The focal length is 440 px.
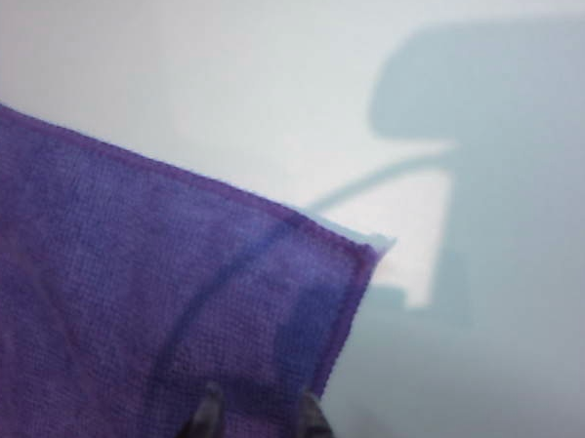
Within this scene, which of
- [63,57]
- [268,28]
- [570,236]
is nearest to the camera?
[570,236]

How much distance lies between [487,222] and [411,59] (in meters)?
0.049

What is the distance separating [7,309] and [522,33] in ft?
0.618

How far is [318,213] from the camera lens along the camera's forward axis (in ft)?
0.433

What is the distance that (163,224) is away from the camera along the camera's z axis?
141 millimetres

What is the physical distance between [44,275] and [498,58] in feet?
0.505

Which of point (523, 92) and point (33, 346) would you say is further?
point (33, 346)

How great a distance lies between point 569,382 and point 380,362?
0.049m

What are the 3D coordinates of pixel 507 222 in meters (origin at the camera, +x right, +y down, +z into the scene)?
(0.056, 0.001, 0.115)

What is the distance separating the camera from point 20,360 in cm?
16.5

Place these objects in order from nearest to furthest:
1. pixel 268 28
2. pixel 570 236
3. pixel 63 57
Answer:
1. pixel 570 236
2. pixel 268 28
3. pixel 63 57

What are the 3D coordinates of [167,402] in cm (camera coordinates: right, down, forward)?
(-3.8, 5.6, 13.7)

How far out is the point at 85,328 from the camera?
145 mm

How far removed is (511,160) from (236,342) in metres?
0.091

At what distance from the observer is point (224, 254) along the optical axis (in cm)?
13.5

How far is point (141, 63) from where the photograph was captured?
0.148 metres

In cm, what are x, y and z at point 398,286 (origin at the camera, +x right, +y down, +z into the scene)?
(3.0, 1.9, 12.5)

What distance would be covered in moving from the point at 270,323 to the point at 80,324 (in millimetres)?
64

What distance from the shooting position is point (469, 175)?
11.8 cm

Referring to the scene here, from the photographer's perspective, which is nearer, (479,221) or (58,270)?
(479,221)

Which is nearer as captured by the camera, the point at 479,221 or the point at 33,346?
the point at 479,221

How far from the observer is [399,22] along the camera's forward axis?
0.121 m

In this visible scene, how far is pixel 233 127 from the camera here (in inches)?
5.47
